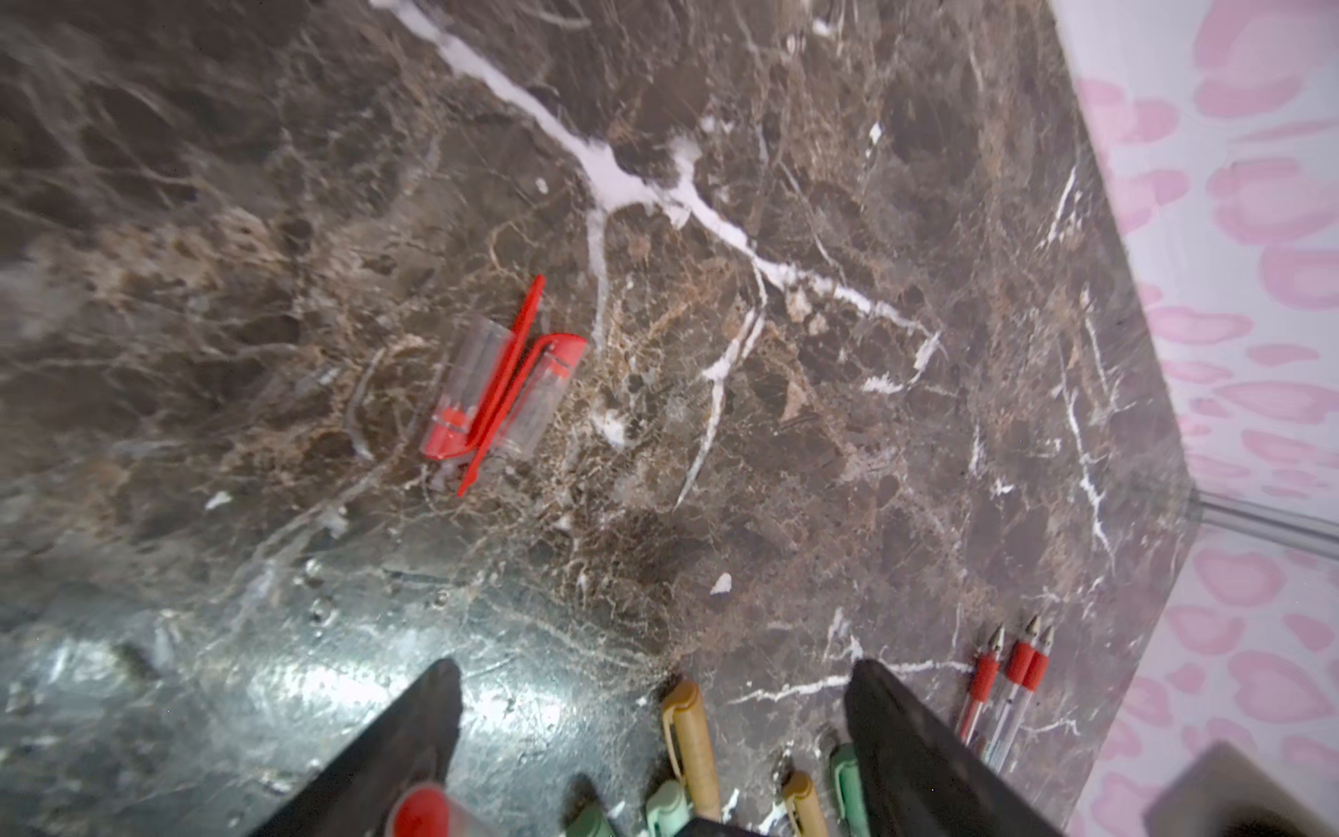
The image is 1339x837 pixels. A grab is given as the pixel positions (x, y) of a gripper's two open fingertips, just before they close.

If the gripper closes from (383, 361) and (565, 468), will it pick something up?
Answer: Yes

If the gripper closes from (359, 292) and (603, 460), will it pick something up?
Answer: Yes

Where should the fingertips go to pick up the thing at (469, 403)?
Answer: [[404, 335], [580, 428]]

